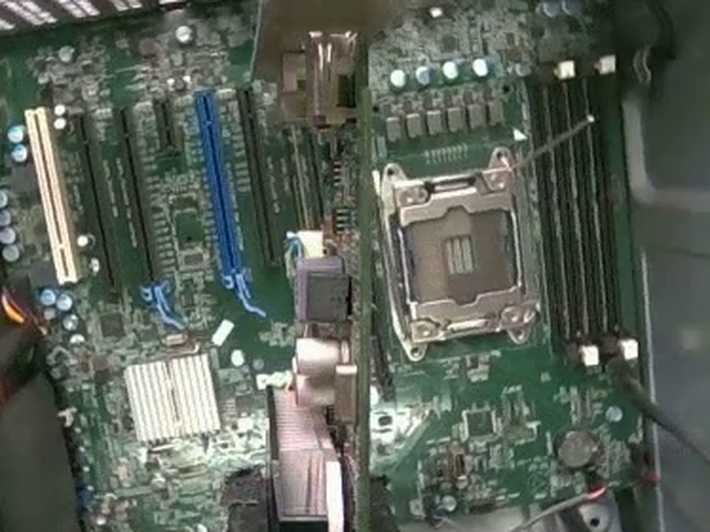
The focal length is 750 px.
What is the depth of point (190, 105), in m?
0.372
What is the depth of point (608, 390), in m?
0.401
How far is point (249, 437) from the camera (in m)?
0.398
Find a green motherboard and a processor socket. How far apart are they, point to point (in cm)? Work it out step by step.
Green motherboard: pixel (179, 189), depth ≈ 37.8 cm
Processor socket: pixel (458, 253), depth ≈ 38.5 cm
Offset across the image ≈ 14.6 cm
Depth offset = 38.5 − 37.8 = 0.7 cm
Total distance = √(offset across the image² + depth offset²) = √(14.6² + 0.7²) = 14.6 cm
